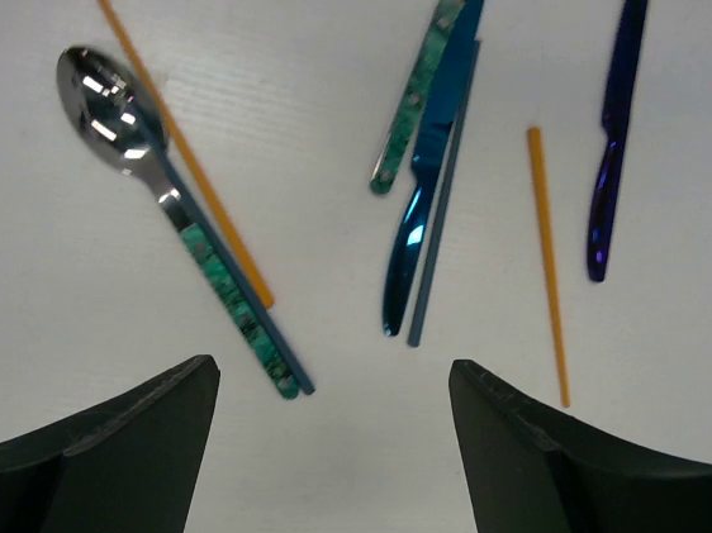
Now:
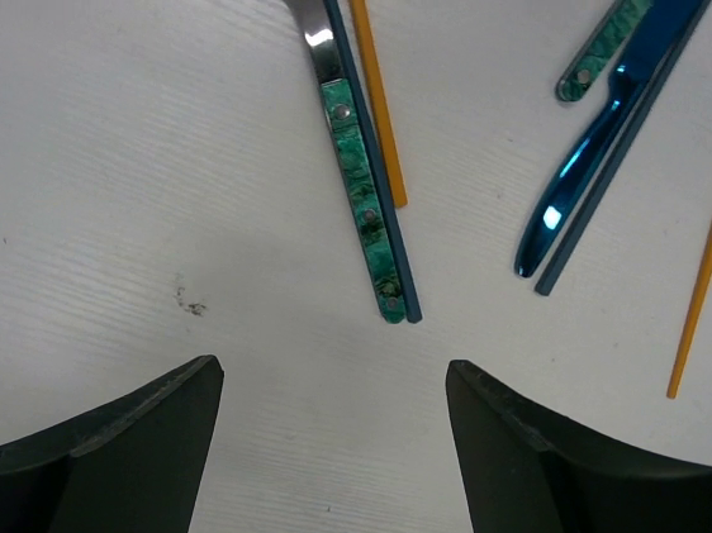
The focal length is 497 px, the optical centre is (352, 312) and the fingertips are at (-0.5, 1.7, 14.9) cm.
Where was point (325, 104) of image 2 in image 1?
[185, 246]
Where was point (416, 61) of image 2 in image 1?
[251, 195]
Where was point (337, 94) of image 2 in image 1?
[192, 235]
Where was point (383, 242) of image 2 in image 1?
[262, 336]
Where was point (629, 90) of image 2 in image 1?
[429, 174]
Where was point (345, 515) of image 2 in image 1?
out of view
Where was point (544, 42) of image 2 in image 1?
[349, 159]
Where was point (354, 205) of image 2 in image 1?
[230, 313]
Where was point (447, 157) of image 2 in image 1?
[298, 259]
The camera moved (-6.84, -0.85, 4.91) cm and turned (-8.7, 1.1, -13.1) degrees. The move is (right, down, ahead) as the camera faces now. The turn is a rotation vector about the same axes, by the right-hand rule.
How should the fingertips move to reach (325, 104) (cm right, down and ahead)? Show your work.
Same point in image 1: (185, 246)
Lens distortion: small
Without the rotation = (185, 246) rotated by (8.7, -1.1, 13.1) degrees = (197, 127)
Shift in x = 197 - 325 = -128 px
Pixels from centre = 197 - 352 = -155 px
Depth = (focal length · move right - pixels from centre · move ahead) / shift = (497 · (-6.84) - (-155) · 4.91) / (-128) = (-3399.48 - (-761.05)) / (-128) = -2638.43 / (-128) = 20.6 cm
Right of the camera = (x - centre x) · depth / focal length = (325 - 352) · 20.6 / 497 = -1.1 cm
Down from the camera = (y - centre y) · depth / focal length = (104 - 312) · 20.6 / 497 = -8.6 cm
From the fingertips = (right, down, depth) - fingertips = (-1.1, -8.6, 20.6) - (-0.5, 1.7, 14.9) = (-0.6, -10.3, 5.7) cm
If I closed now, would that point be between the fingertips? no
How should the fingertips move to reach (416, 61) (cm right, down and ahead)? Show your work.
Same point in image 1: (251, 195)
Lens distortion: small
Without the rotation = (251, 195) rotated by (8.7, -1.1, 13.1) degrees = (275, 89)
Shift in x = 275 - 416 = -141 px
Pixels from centre = 275 - 352 = -77 px
Depth = (focal length · move right - pixels from centre · move ahead) / shift = (497 · (-6.84) - (-77) · 4.91) / (-141) = (-3399.48 - (-378.07)) / (-141) = -3021.41 / (-141) = 21.4 cm
Right of the camera = (x - centre x) · depth / focal length = (416 - 352) · 21.4 / 497 = 2.8 cm
Down from the camera = (y - centre y) · depth / focal length = (61 - 312) · 21.4 / 497 = -10.8 cm
From the fingertips = (right, down, depth) - fingertips = (2.8, -10.8, 21.4) - (-0.5, 1.7, 14.9) = (3.3, -12.5, 6.5) cm
If I closed now, would that point be between the fingertips? no
